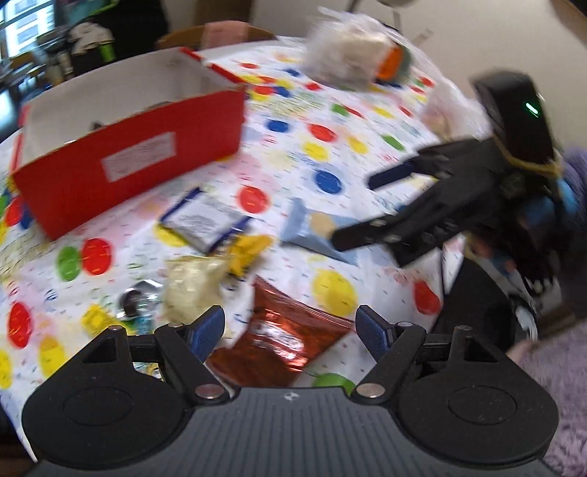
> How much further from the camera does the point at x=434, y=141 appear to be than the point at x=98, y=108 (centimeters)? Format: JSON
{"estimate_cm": 20}
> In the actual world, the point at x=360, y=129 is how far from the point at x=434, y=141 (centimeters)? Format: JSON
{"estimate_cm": 21}
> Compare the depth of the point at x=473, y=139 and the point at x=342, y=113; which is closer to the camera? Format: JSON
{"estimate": "point at x=473, y=139"}
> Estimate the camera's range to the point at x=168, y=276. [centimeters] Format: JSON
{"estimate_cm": 20}
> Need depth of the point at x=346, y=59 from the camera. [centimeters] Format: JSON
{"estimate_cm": 51}
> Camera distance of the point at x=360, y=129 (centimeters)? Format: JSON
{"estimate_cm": 46}
